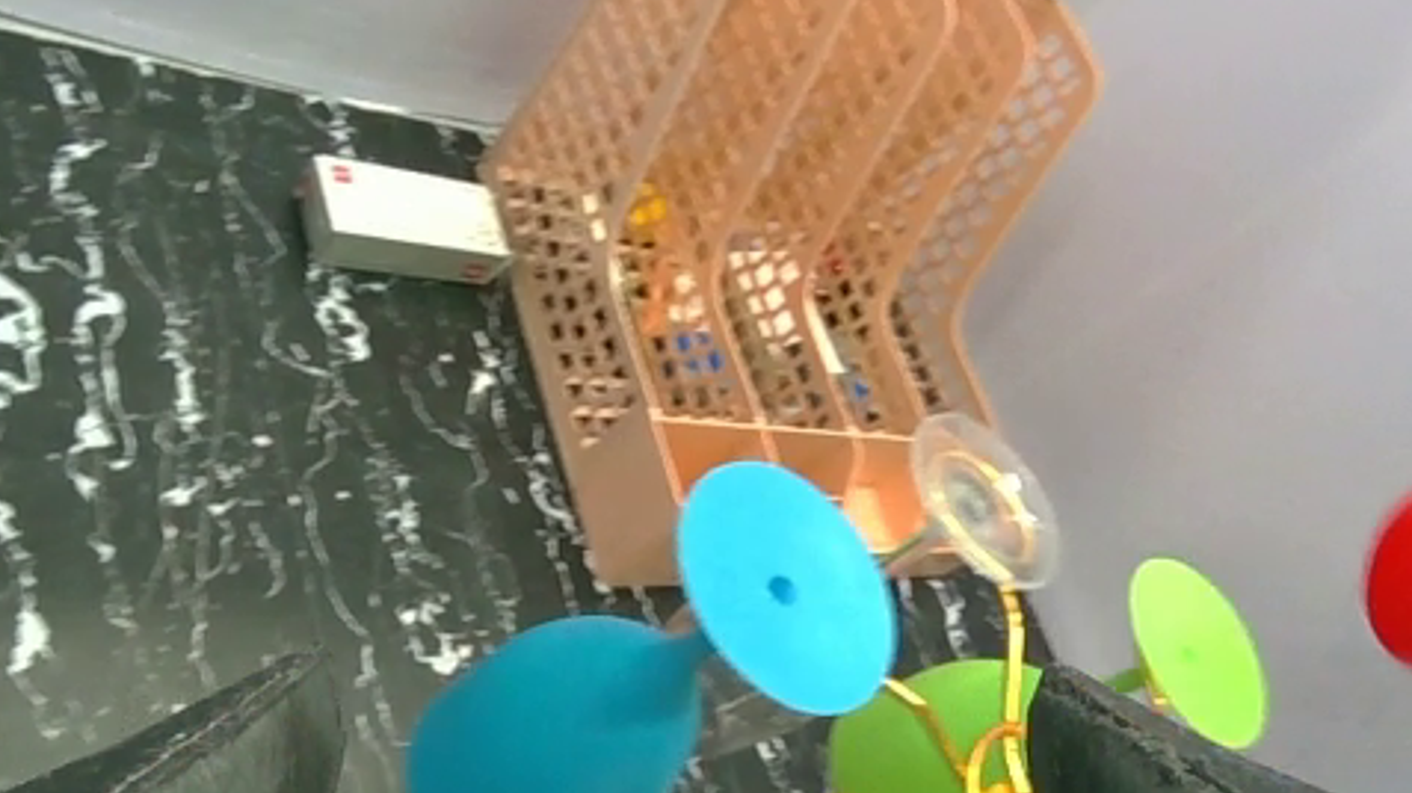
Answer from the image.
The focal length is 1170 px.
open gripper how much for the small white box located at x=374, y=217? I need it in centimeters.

6

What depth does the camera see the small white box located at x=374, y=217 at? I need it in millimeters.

664

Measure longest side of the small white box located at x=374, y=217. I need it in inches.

5

